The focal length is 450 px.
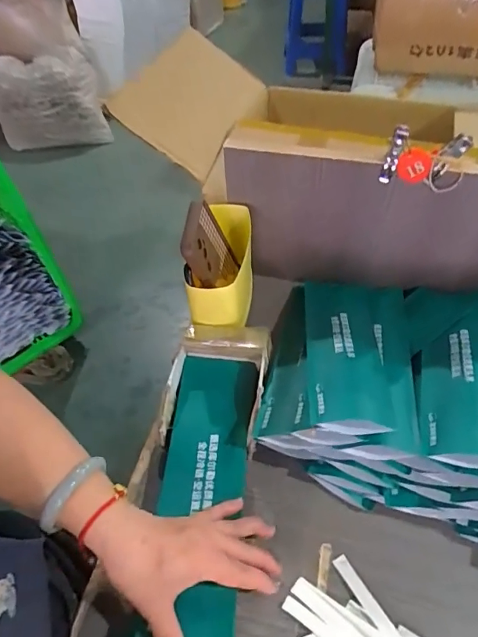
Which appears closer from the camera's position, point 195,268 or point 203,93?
point 195,268

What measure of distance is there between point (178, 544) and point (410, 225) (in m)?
0.423

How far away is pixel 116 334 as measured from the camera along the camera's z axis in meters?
1.434

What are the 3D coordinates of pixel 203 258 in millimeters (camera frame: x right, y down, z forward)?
(-39, -66, 501)

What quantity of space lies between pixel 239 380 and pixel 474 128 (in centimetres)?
59.8

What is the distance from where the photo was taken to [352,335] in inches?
20.45

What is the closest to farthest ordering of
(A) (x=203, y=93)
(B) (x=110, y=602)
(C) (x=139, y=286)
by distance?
(B) (x=110, y=602)
(A) (x=203, y=93)
(C) (x=139, y=286)

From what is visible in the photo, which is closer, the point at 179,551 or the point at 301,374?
the point at 179,551

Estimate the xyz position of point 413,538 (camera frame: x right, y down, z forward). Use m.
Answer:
(0.166, 0.209, 0.429)

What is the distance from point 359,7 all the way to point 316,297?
7.975 ft

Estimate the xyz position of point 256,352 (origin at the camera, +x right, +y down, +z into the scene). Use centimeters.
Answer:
(1.9, 3.9, 51.3)

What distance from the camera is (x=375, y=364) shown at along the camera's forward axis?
0.477 m

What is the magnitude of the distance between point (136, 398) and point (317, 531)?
90.0cm

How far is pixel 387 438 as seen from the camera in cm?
39.8

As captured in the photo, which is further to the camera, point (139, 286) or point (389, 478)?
point (139, 286)

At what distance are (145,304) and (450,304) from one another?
120.8 centimetres

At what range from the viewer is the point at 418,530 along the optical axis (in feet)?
1.425

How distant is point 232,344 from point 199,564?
8.98 inches

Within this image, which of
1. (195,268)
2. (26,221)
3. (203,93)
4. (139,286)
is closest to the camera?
(195,268)

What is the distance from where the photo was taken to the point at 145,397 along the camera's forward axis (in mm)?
1266

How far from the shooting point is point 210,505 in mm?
435

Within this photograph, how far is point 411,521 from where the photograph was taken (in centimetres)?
43.9

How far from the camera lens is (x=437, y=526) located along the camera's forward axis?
435mm
